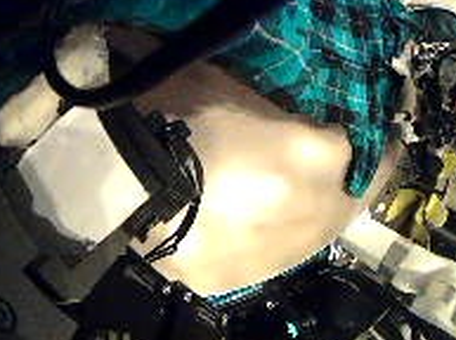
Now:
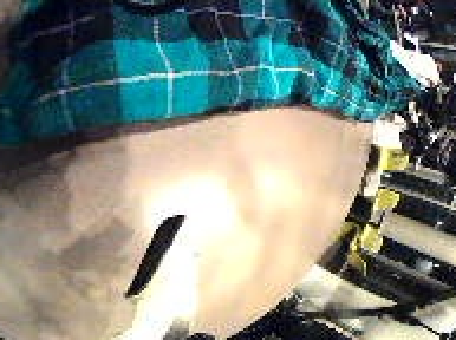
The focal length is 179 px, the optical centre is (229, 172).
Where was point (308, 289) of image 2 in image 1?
[358, 242]
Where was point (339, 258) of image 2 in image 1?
[403, 231]
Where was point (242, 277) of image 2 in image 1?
[253, 189]
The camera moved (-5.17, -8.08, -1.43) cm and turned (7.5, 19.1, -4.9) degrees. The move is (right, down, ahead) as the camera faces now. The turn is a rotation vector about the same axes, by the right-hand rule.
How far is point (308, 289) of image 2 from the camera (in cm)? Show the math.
In image 1: (358, 242)
Lens distortion: too large to triangulate
Depth ≈ 37.4 cm
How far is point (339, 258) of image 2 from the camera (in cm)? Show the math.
In image 1: (403, 231)
Lens distortion: too large to triangulate
Depth ≈ 308.2 cm
